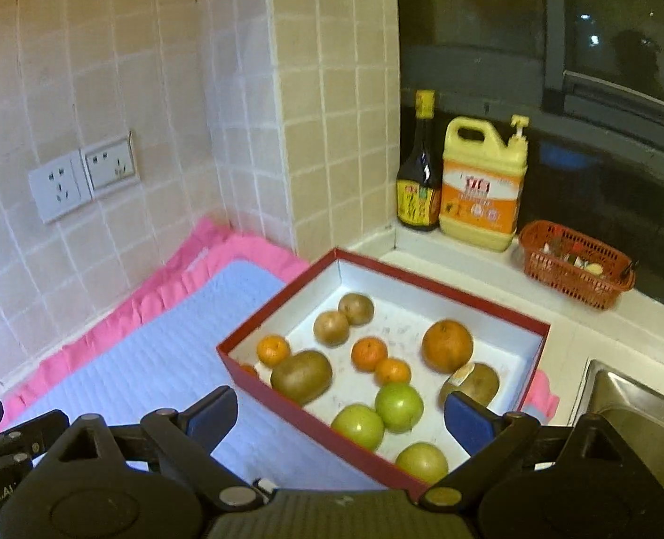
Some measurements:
1. which is nearer, the spot at (360, 346) or the spot at (327, 268)
Return JSON.
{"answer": "spot at (360, 346)"}
2. which is nearer, the spot at (426, 290) or the spot at (517, 302)
Return JSON.
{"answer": "spot at (426, 290)"}
3. which is nearer, the spot at (73, 142) or the spot at (73, 303)
Return JSON.
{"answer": "spot at (73, 142)"}
